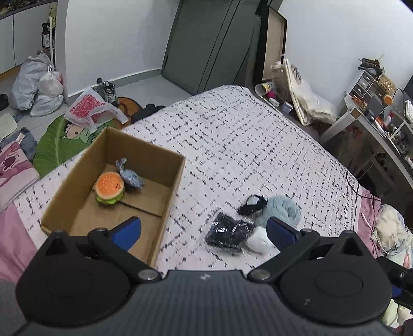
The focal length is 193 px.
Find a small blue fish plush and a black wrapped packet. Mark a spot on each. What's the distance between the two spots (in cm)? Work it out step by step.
Small blue fish plush: at (130, 175), depth: about 32.1 cm
Black wrapped packet: at (228, 232), depth: about 33.6 cm
Offset in the image plane: about 20.3 cm
Depth offset = 33.6 - 32.1 = 1.5 cm
Distance = sqrt(offset in the image plane^2 + depth offset^2) = sqrt(20.3^2 + 1.5^2) = 20.4 cm
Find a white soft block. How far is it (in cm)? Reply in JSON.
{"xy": [259, 241], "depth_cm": 31.3}
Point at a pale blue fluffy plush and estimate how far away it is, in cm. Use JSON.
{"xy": [284, 209], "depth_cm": 33.8}
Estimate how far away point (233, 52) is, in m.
1.143
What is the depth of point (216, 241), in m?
0.320
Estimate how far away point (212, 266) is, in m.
0.300
